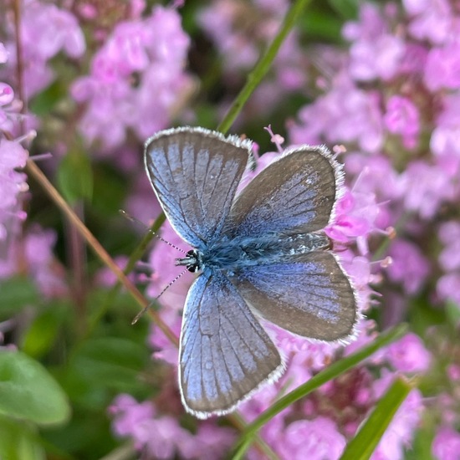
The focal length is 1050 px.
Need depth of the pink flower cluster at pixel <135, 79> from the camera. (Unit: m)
0.117

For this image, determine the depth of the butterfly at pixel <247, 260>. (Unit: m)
0.094

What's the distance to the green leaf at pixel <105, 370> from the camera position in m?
0.113

